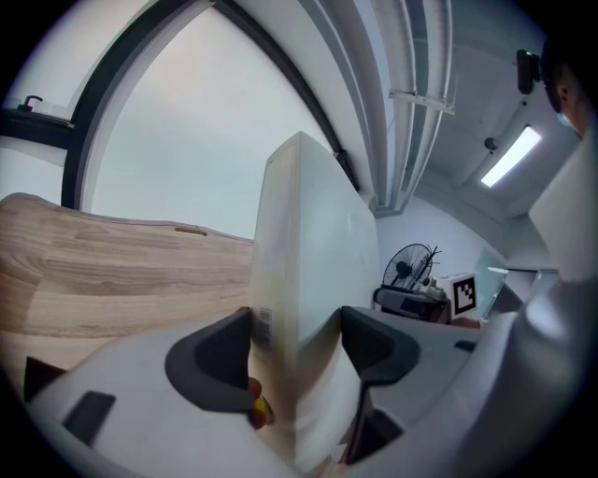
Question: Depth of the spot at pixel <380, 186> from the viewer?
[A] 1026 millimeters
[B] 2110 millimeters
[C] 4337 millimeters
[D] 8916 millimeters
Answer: [B]

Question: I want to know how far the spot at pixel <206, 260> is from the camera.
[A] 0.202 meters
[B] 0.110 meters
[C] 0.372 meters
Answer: [C]

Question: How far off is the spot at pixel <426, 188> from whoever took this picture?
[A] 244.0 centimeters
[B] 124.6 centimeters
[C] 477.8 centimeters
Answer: [A]

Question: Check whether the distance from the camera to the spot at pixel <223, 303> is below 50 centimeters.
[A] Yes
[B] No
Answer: [A]

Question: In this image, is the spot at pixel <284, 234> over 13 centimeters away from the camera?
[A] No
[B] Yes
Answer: [A]

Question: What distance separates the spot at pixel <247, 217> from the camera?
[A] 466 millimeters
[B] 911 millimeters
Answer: [B]

